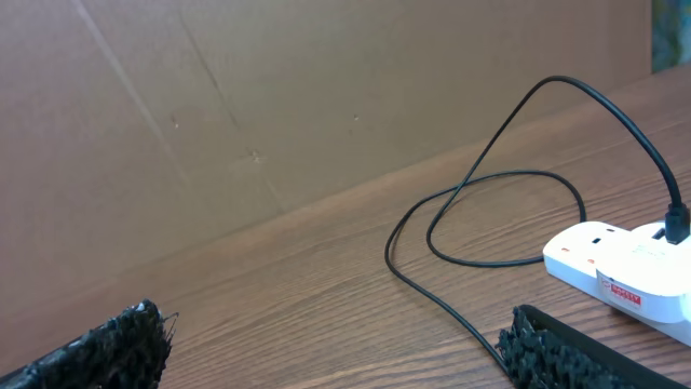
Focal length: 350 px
Input: Estimate the real-world distance between the spot at pixel 222,179 and the spot at pixel 214,144.
Output: 2.7 inches
Input: the depth at the spot at pixel 322,115?
Output: 23.5 inches
Input: Nearer to camera: the spot at pixel 538,157, or the spot at pixel 214,144?
Output: the spot at pixel 538,157
Input: does the spot at pixel 184,40 sit closer to the lens than the spot at pixel 192,253 does
True or false?
Output: true
